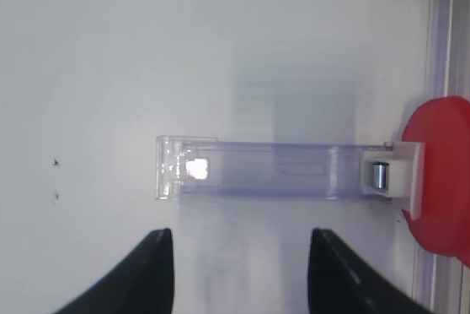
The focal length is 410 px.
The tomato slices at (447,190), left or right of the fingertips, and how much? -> Right by 97 millimeters.
